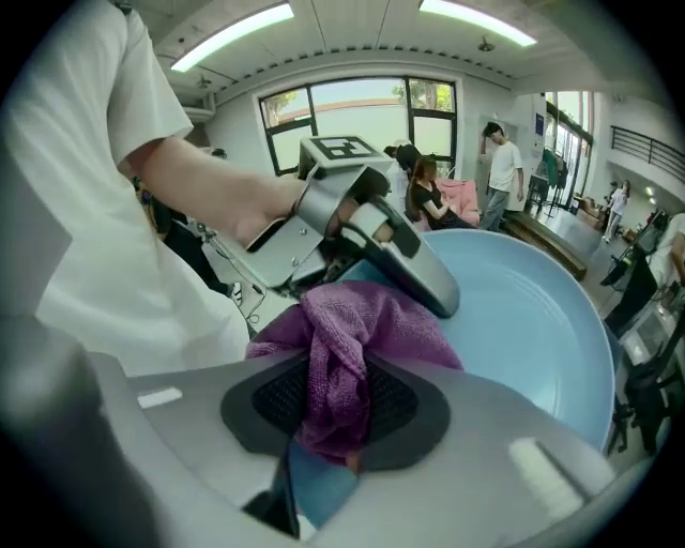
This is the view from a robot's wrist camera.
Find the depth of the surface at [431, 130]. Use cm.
It's 232.1 cm away.
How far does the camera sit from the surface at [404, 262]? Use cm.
Somewhere near 10.7 cm.
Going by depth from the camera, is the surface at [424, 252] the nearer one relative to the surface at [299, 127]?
yes
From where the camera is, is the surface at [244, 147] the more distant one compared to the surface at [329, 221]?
yes
